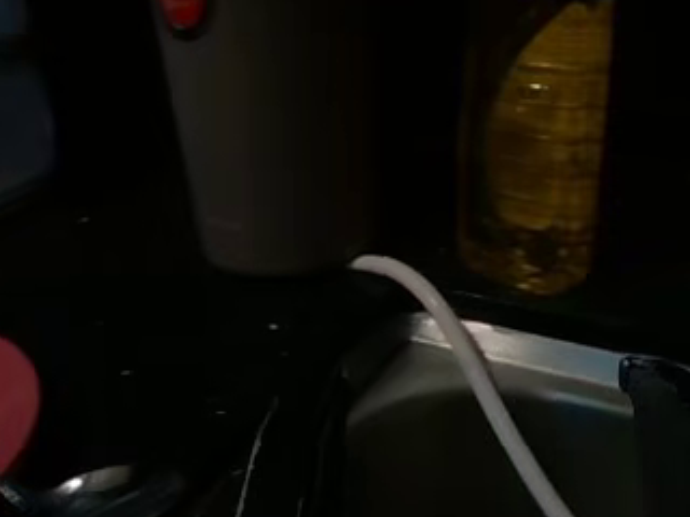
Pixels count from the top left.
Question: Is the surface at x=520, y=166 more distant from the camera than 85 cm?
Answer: No

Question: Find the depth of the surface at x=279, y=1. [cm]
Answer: 41.7

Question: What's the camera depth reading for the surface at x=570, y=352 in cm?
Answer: 43.1

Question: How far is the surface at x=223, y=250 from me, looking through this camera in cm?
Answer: 48.7

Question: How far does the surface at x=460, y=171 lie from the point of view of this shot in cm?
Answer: 47.1

